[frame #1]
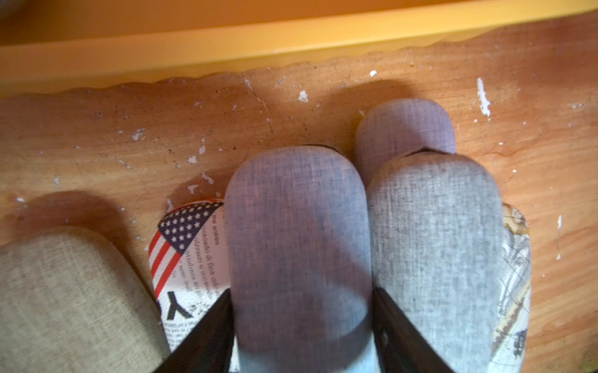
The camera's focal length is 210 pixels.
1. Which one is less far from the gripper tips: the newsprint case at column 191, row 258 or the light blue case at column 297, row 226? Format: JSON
{"result": "light blue case"}
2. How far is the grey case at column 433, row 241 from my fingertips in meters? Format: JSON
{"result_m": 0.061}
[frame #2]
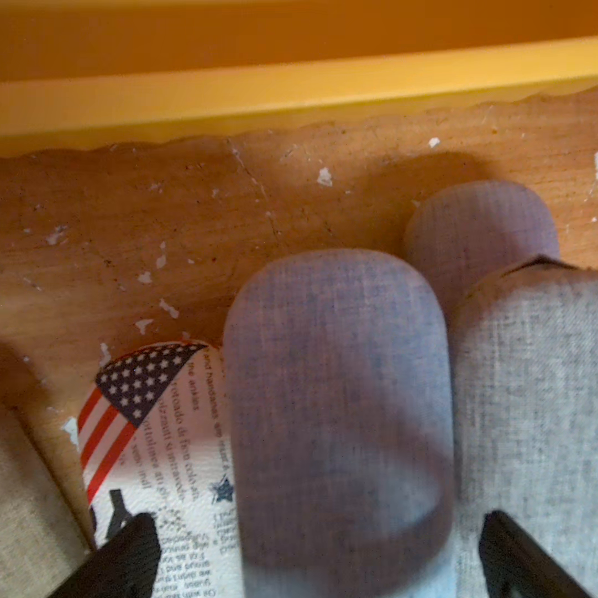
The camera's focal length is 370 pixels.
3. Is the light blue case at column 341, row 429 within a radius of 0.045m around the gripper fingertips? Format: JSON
{"result": true}
